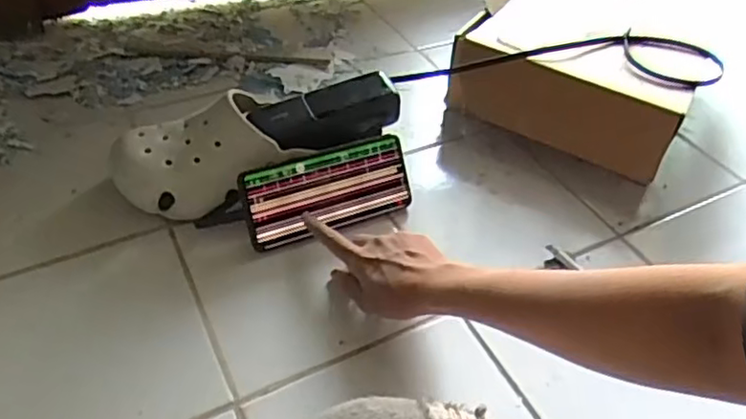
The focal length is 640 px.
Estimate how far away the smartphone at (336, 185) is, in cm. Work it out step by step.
Opposite edges: (244, 215), (406, 170)
Real size across the view ≈ 16.3 cm
Size in the image = √((406 − 244)² + (215 − 170)²) = 168 px
Distance = focal length × real size ÷ size in the image = 640 × 16.3 ÷ 168 = 62.1 cm
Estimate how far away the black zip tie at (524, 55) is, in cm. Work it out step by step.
Opposite edges: (394, 76), (718, 82)
Real size across the view ≈ 37.7 cm
Size in the image = √((718 − 394)² + (82 − 76)²) = 324 px
Distance = focal length × real size ÷ size in the image = 640 × 37.7 ÷ 324 = 74.5 cm
